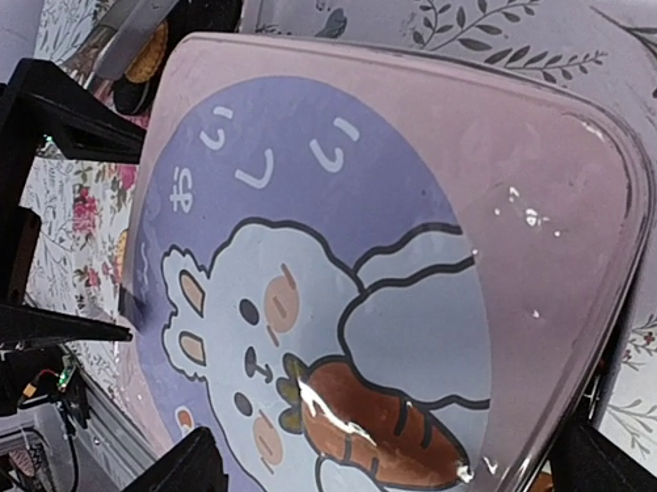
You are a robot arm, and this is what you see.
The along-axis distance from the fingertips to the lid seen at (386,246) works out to 3 centimetres.
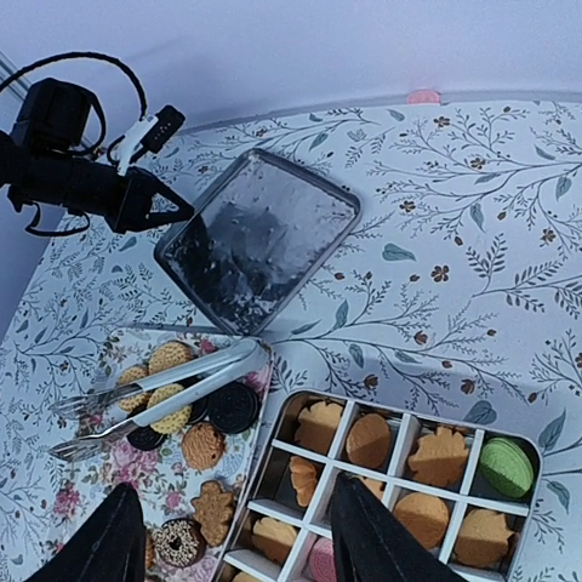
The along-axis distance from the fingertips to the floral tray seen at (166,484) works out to 17 centimetres.
